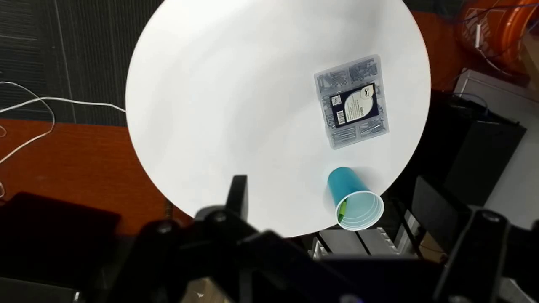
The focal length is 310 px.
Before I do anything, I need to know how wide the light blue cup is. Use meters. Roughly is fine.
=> 0.08 metres
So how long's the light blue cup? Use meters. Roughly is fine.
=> 0.13 metres
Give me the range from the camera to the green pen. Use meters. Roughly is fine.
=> 0.62 metres
